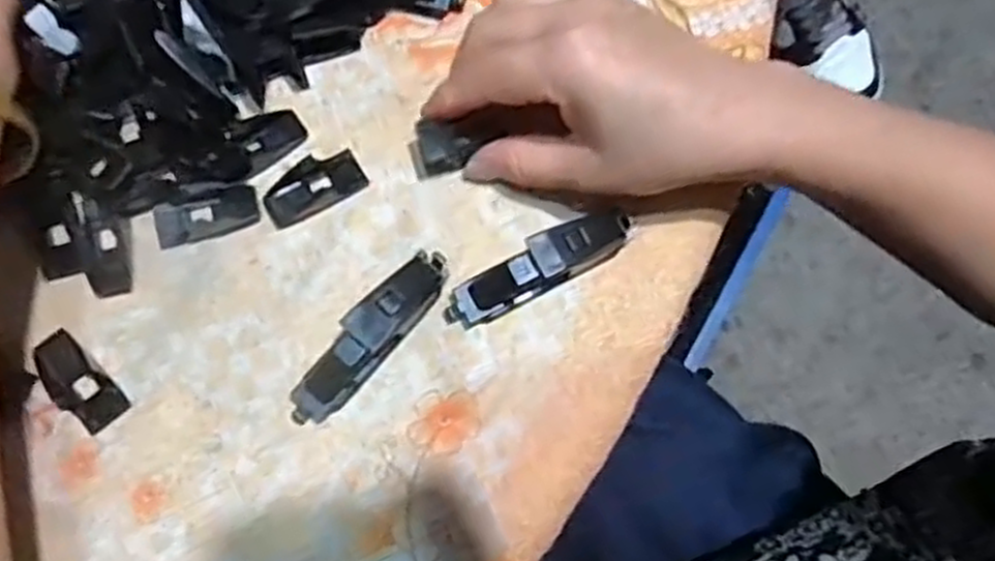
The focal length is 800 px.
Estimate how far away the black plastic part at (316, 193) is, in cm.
33.3
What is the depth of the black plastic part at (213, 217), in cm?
32.7
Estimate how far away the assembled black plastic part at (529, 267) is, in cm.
32.1
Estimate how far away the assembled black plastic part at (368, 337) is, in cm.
31.2
